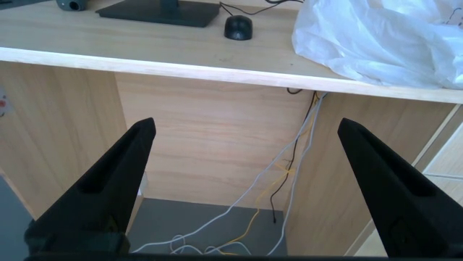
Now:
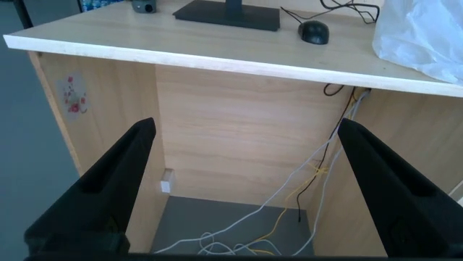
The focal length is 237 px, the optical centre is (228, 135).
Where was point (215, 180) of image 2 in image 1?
[187, 181]
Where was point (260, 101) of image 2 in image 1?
[222, 100]
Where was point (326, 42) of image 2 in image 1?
[250, 37]
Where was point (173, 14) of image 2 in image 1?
[99, 13]
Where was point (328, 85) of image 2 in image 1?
hidden
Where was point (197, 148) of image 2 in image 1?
[165, 149]
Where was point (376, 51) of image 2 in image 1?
[294, 46]
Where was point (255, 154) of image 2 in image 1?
[224, 154]
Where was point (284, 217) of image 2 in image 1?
[257, 219]
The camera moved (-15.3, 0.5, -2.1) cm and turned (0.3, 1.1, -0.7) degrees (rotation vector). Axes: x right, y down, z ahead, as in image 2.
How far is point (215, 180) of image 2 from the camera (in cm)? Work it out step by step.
Match in image 1: (187, 181)
Lens distortion: small
Corrected for the turn = (187, 181) rotated by (-0.3, -1.1, 0.7) degrees = (182, 182)
Shift in x = 182 - 215 = -33 px
Pixels from centre = 182 - 228 = -46 px
Depth = (focal length * move right - pixels from centre * move ahead) / shift = (237 * (-15.3) - (-46) * (-2.1)) / (-33) = (-3626.1 - 96.6) / (-33) = -3722.7 / (-33) = 112.8 cm
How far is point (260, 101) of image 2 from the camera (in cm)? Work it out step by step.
Match in image 1: (222, 100)
Lens distortion: small
Corrected for the turn = (222, 100) rotated by (-0.3, -1.1, 0.7) degrees = (218, 101)
Shift in x = 218 - 260 = -42 px
Pixels from centre = 218 - 228 = -10 px
Depth = (focal length * move right - pixels from centre * move ahead) / shift = (237 * (-15.3) - (-10) * (-2.1)) / (-42) = (-3626.1 - 21) / (-42) = -3647.1 / (-42) = 86.8 cm
